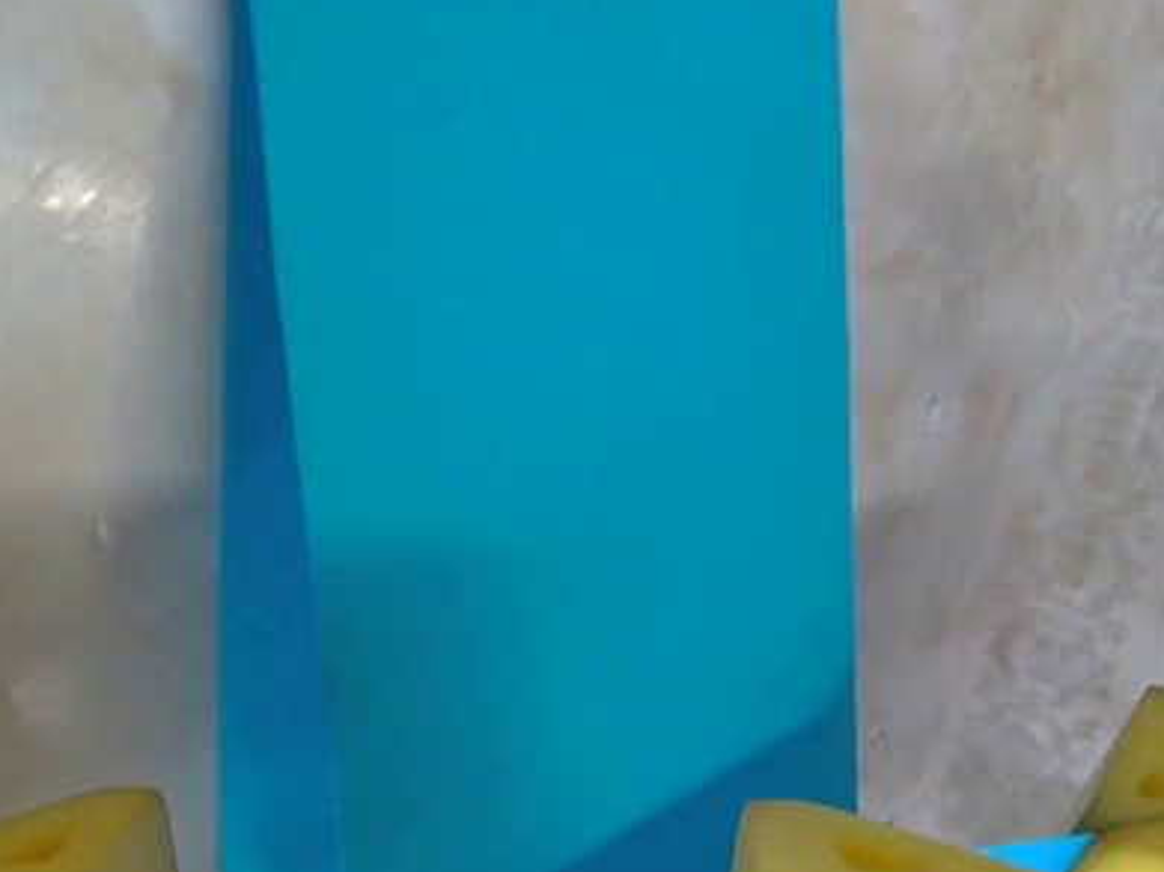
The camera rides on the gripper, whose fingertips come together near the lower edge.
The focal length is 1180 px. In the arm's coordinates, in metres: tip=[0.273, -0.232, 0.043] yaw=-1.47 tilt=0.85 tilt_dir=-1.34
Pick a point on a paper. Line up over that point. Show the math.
Paper: pixel (540, 528)
Where the gripper would land: (359, 796)
Error right in the picture ≈ 0.027 m
Error up in the picture ≈ 0.015 m
Picture right, in the arm's axes = (cos(yaw), sin(yaw)) = (cos(-1.47), sin(-1.47)) = (0.101, -0.995)
Picture up, in the arm's axes = (-sin(yaw), cos(yaw)) = (0.995, 0.101)
Move = error right · picture right + error up · picture up = 0.027 · (0.101, -0.995) + 0.015 · (0.995, 0.101) = (0.018, -0.025) m
Goal = tip + move = (0.273, -0.232) + (0.018, -0.025) = (0.291, -0.257) m
Length of the move = √(0.018² + (-0.025)²) = 0.031 m
Lined up before the move (within 0.02 m)? 0.031 ≥ 0.02, so no
